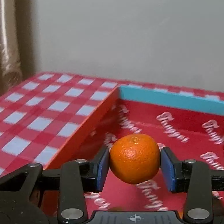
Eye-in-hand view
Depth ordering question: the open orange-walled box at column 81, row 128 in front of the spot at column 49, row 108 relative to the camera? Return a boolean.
True
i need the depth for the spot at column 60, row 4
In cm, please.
Its depth is about 49.3 cm.
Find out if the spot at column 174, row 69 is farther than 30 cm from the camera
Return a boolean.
True
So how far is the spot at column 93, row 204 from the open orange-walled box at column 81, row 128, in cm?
About 7.4 cm.
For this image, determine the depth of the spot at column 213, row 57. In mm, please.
About 443 mm.
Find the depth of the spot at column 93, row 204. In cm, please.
19.1 cm from the camera.
